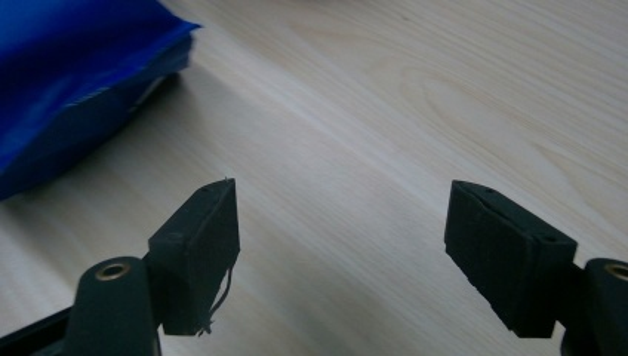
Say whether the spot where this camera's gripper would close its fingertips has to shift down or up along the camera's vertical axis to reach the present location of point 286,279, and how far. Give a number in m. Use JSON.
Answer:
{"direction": "down", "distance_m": 0.036}

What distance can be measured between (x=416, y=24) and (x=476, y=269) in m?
0.18

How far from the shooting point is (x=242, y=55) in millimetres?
190

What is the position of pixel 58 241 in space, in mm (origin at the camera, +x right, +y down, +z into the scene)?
(-107, 27, 134)

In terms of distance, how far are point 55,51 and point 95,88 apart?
0.059 ft

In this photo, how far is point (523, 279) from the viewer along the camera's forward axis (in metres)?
0.07

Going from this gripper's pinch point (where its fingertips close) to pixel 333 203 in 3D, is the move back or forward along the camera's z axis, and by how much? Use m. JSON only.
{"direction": "forward", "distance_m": 0.038}

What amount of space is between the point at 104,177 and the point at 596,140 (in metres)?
0.26

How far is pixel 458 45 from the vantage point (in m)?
0.21

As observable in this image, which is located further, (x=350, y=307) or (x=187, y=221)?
(x=350, y=307)

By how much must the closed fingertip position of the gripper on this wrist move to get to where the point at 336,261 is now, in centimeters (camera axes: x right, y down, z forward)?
(0.1, 2.9, 2.6)

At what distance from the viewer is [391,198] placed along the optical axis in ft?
0.50

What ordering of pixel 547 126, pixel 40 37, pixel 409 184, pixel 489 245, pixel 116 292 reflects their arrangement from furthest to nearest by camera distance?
pixel 547 126, pixel 409 184, pixel 40 37, pixel 489 245, pixel 116 292

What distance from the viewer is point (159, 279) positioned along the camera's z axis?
6.4 centimetres

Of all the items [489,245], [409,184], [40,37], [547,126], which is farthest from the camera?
[547,126]

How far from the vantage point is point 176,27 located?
143 millimetres

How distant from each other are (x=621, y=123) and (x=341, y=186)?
170 mm

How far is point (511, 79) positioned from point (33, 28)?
23.7cm

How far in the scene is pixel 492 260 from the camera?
0.257 feet

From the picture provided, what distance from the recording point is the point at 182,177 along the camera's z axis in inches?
5.96

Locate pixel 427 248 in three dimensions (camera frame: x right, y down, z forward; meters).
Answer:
(0.051, 0.032, 0.143)

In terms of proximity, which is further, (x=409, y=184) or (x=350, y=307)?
(x=409, y=184)

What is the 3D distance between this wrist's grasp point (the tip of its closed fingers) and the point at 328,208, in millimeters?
37

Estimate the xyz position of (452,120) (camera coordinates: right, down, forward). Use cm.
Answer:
(7.7, -3.1, 17.8)

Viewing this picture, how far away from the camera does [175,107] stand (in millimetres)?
170

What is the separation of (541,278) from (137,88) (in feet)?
0.52
